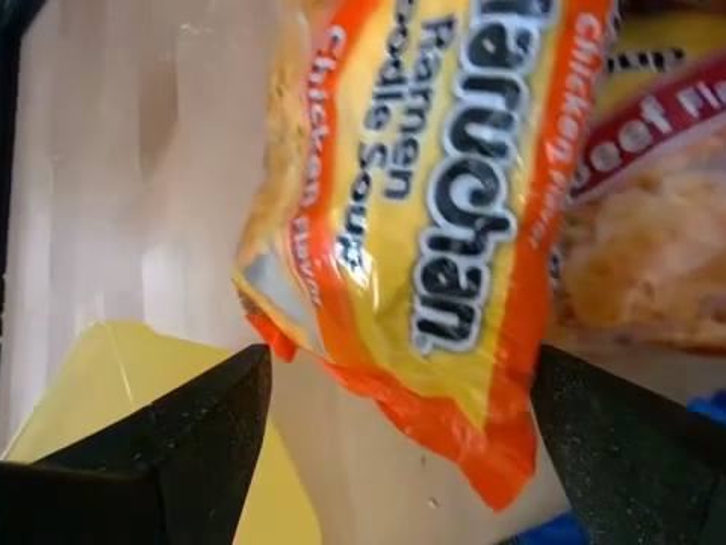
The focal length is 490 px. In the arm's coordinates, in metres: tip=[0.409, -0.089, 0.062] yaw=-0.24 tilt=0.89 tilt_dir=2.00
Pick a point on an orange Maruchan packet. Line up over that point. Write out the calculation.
Orange Maruchan packet: pixel (430, 103)
Going straight down, the gripper lands at: (397, 363)
Gap right in the picture: about 0.023 m
Gap up in the picture: about 0.046 m
Picture right, in the arm's axes = (cos(yaw), sin(yaw)) = (cos(-0.24), sin(-0.24)) = (0.971, -0.238)
Picture up, in the arm's axes = (-sin(yaw), cos(yaw)) = (0.238, 0.971)
Move = gap right * picture right + gap up * picture up = 0.023 * (0.971, -0.238) + 0.046 * (0.238, 0.971) = (0.033, 0.039) m
Target = tip + move = (0.409, -0.089) + (0.033, 0.039) = (0.442, -0.050) m
Distance to move = sqrt(0.033^2 + 0.039^2) = 0.051 m
Lined up before the move (within 0.02 m)? 0.051 >= 0.02, so no
